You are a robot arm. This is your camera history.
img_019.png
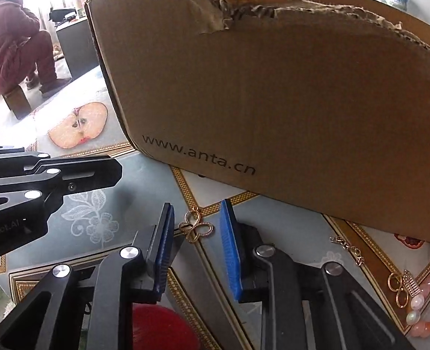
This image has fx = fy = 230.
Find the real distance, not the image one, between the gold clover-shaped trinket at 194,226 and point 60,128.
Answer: 17.6 cm
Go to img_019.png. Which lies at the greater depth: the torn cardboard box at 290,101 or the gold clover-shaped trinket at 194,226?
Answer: The gold clover-shaped trinket
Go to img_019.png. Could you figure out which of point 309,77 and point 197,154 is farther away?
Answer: Point 197,154
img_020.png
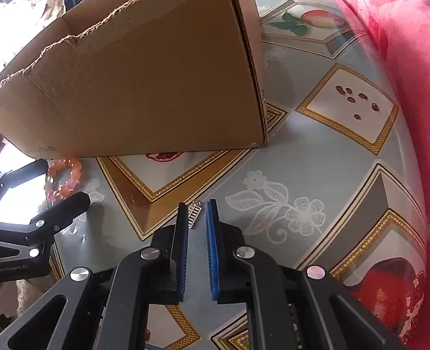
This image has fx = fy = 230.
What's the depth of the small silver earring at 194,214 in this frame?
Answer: 14.2 cm
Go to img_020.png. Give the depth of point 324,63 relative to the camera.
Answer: 16.7 cm
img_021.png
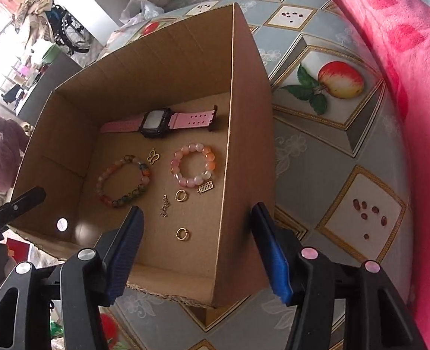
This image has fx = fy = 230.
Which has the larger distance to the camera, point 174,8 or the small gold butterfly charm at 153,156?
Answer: Point 174,8
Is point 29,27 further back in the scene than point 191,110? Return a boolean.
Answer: True
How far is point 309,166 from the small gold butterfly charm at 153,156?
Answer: 18.2 cm
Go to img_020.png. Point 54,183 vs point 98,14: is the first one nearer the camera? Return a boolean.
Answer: True
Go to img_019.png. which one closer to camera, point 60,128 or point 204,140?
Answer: Point 204,140
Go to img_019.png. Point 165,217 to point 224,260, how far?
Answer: 4.2 cm
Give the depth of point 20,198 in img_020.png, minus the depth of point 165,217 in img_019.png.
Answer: 10.1 cm
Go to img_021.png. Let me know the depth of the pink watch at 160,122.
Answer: 27.4 cm
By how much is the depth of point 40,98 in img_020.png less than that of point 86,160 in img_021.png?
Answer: 19.8 cm
